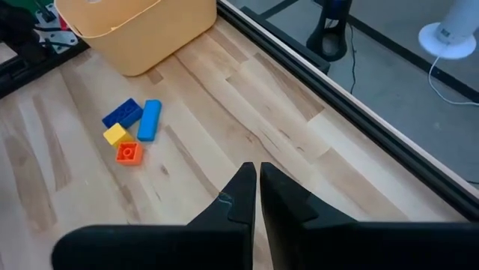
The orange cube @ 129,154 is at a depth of 39.1 cm.
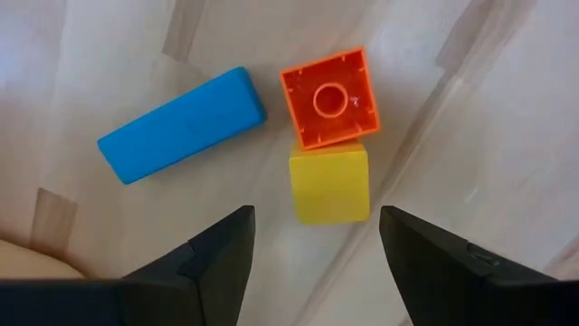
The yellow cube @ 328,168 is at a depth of 11.1 cm.
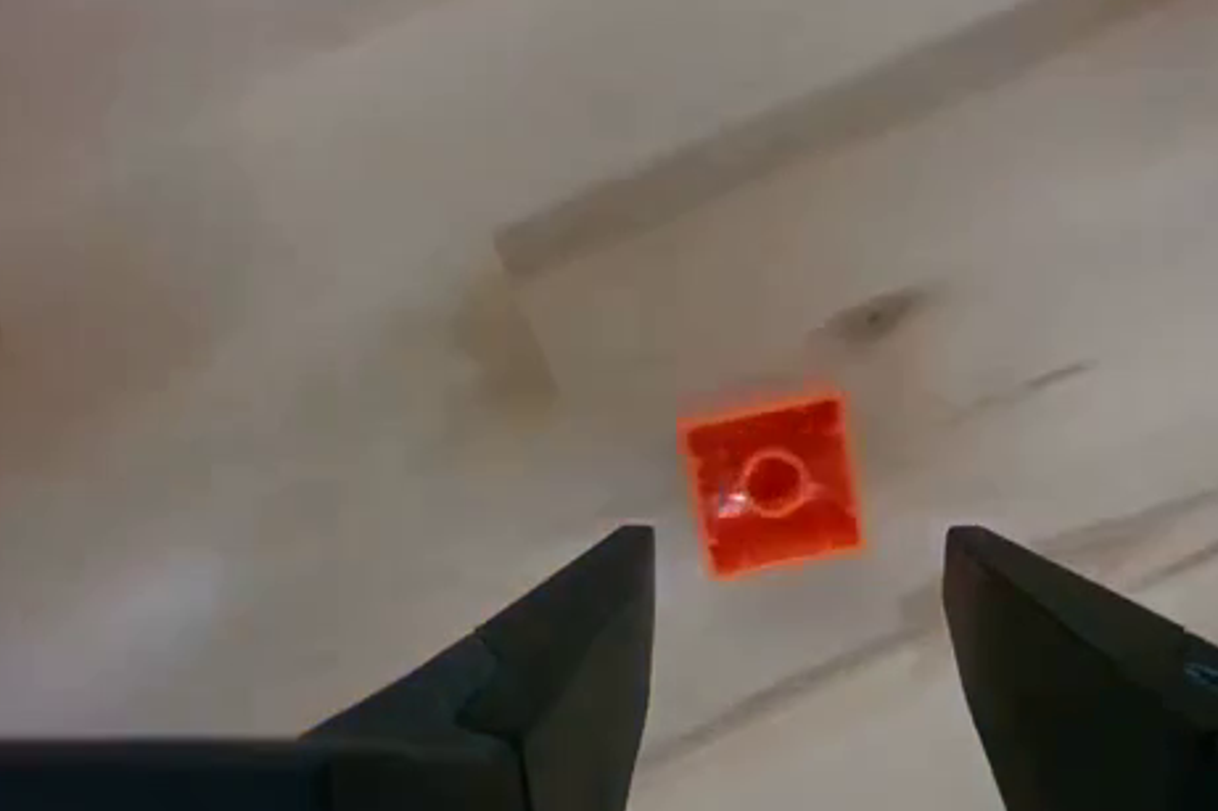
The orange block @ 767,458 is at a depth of 16.4 cm.
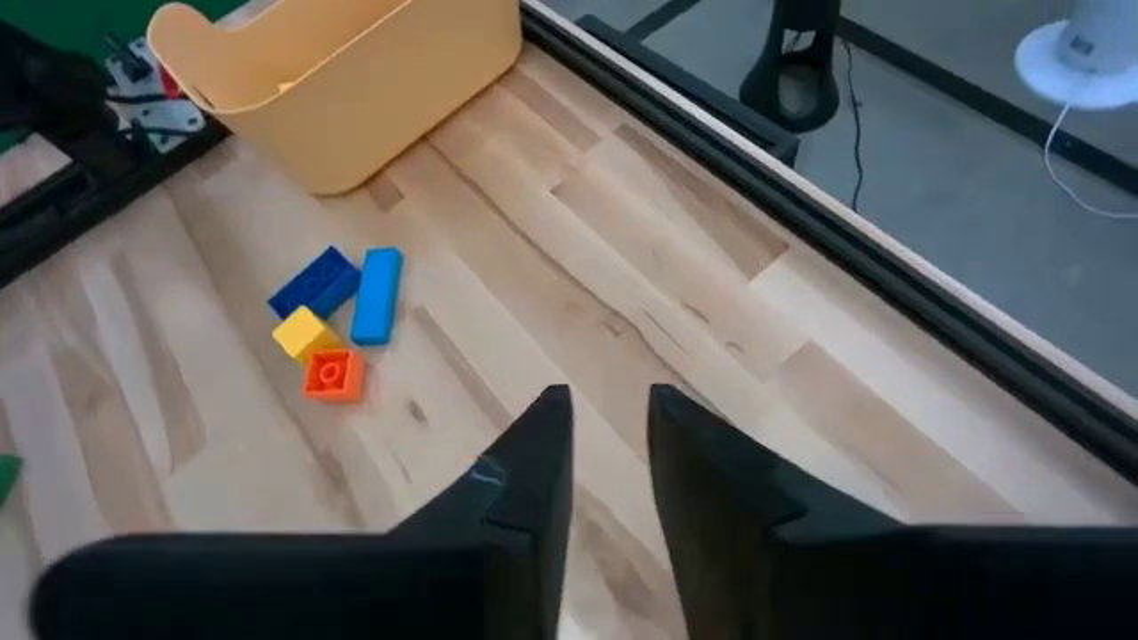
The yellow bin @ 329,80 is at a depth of 39.8 cm.
